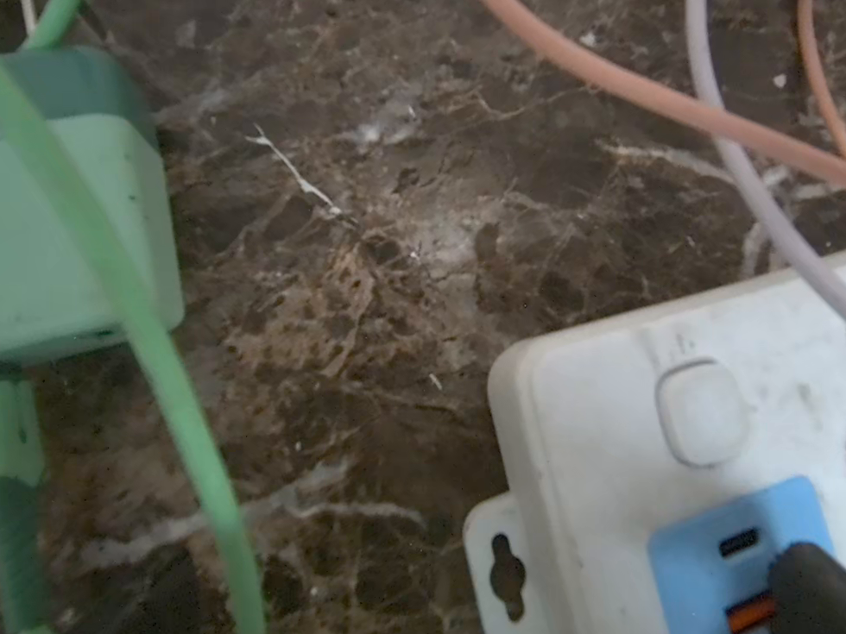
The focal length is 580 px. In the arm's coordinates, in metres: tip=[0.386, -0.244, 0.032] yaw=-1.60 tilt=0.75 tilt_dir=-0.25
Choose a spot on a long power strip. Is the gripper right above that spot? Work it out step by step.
Long power strip: at (712, 431)
Spot straight below the gripper: (459, 558)
Offset right in the picture ≈ 0.038 m
Offset up in the picture ≈ 0.022 m
Picture right, in the arm's axes = (cos(yaw), sin(yaw)) = (cos(-1.60), sin(-1.60)) = (-0.029, -1.000)
Picture up, in the arm's axes = (-sin(yaw), cos(yaw)) = (1.000, -0.029)
Move = offset right · picture right + offset up · picture up = 0.038 · (-0.029, -1.000) + 0.022 · (1.000, -0.029) = (0.021, -0.039) m
Goal = tip + move = (0.386, -0.244) + (0.021, -0.039) = (0.407, -0.283) m
Distance to move = √(0.021² + (-0.039)²) = 0.044 m
Lined up (within 0.02 m)? 0.044 ≥ 0.02, so no
